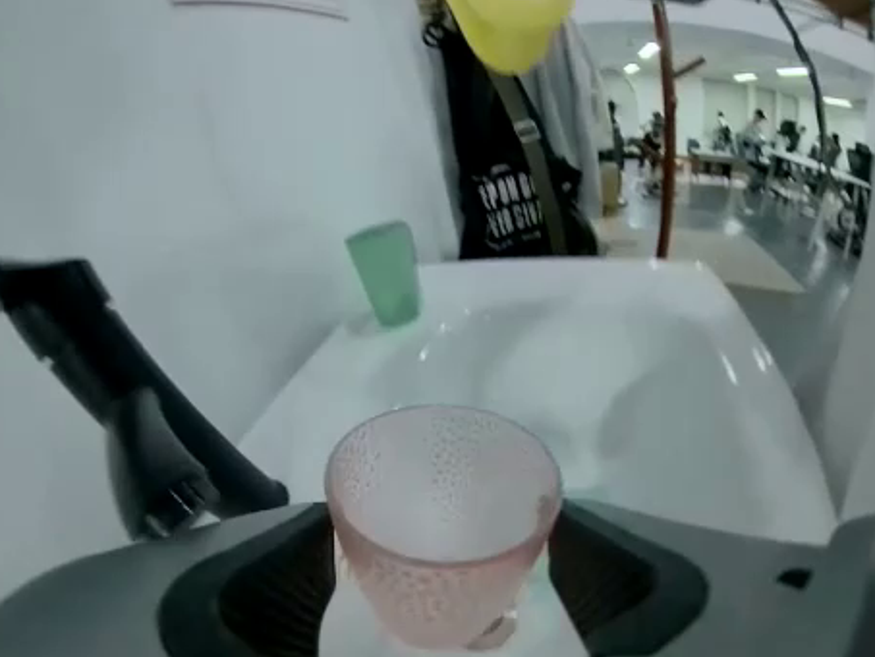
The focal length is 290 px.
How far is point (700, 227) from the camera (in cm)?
213.7
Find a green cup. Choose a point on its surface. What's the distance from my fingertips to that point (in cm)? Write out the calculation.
Where the fingertips would meet: pixel (460, 488), depth ≈ 11.0 cm
Green cup: pixel (383, 250), depth ≈ 25.0 cm
Forward = object depth − fingertip depth = 25.0 − 11.0 = 14.0 cm
Right of the fingertips ≈ -5.9 cm
Down from the fingertips ≈ -14.8 cm
Total distance = √(forward² + right² + down²) = √(14.0² + (-5.9)² + (-14.8)²) = 21.2 cm
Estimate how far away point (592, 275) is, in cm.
29.8
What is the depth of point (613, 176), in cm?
245.8
